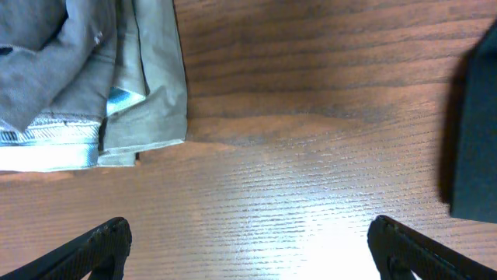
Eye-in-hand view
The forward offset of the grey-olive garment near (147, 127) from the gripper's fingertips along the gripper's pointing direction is 83 millimeters.
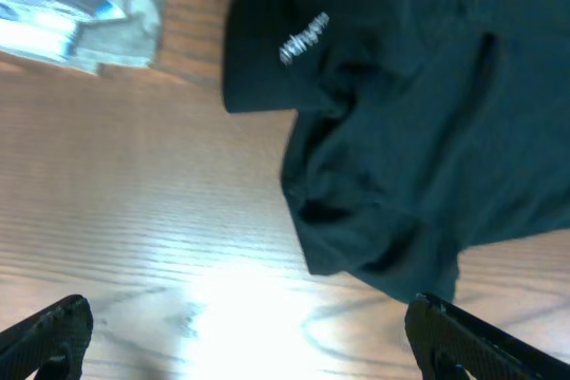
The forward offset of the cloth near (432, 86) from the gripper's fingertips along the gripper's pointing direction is 238 millimeters.
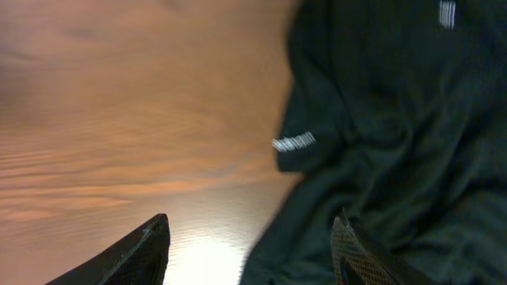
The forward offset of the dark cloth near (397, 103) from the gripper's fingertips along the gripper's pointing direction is 226 millimeters.
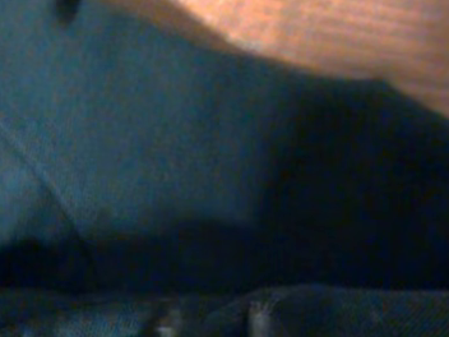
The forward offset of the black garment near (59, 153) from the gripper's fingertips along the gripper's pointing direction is 49 millimeters.
